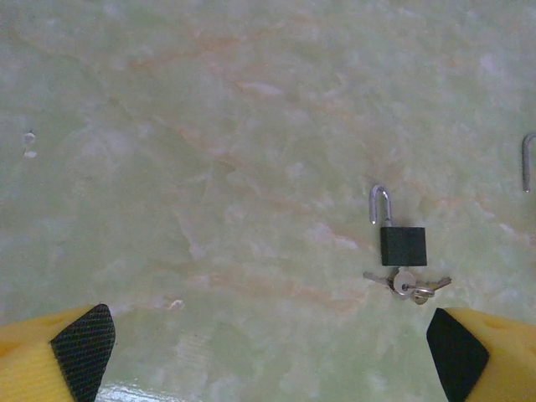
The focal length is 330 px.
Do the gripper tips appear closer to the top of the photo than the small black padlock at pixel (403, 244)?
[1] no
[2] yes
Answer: [1] no
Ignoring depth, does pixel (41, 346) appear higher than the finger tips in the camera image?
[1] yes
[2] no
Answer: [2] no
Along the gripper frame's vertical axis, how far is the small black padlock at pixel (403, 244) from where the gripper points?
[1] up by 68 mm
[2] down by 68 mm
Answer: [2] down by 68 mm
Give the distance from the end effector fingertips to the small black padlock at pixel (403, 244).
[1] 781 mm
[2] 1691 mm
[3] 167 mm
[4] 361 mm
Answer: [3] 167 mm
